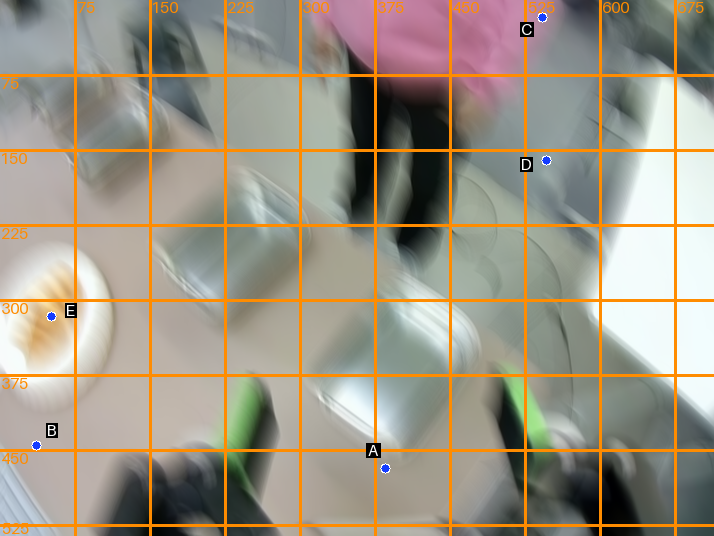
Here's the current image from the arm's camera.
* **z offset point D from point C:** 141.3 cm.
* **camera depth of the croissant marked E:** 46.0 cm.
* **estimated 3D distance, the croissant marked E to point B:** 18.7 cm.
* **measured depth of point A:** 45.0 cm.
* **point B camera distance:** 41.1 cm.
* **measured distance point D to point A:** 201.2 cm.
